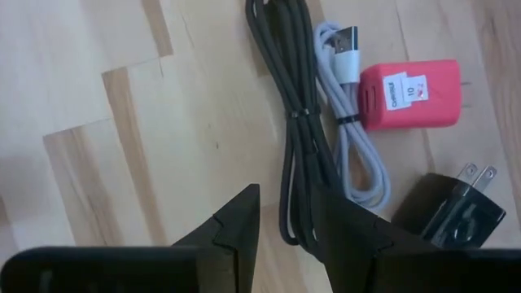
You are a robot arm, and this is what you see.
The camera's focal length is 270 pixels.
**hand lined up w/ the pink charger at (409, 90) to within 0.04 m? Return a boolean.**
false

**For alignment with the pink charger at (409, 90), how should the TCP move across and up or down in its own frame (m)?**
Shift 0.060 m to the right and 0.038 m up.

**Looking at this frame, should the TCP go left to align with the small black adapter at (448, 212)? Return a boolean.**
false

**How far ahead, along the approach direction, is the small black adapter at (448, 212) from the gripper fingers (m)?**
Looks like 0.014 m.

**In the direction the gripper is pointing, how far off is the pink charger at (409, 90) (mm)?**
30 mm.

